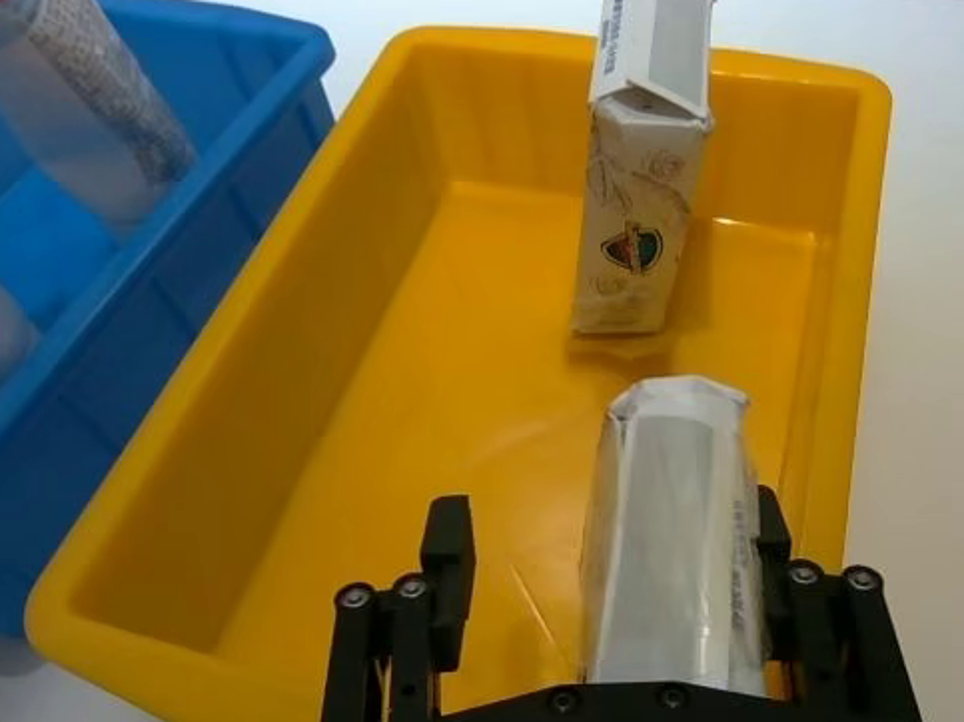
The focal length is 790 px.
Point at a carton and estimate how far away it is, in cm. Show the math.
Location: (651, 114)
Edges: (589, 146), (701, 154)
Size in pixels = √((701 − 589)² + (154 − 146)²) = 112 px
Actual size ≈ 3.1 cm
Depth = focal length × actual size / size in pixels = 790 × 3.1 / 112 = 21.9 cm
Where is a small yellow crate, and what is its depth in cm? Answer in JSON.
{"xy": [390, 363], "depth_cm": 29.2}
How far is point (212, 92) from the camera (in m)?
0.328
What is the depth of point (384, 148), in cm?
28.3
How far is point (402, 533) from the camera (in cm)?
25.8
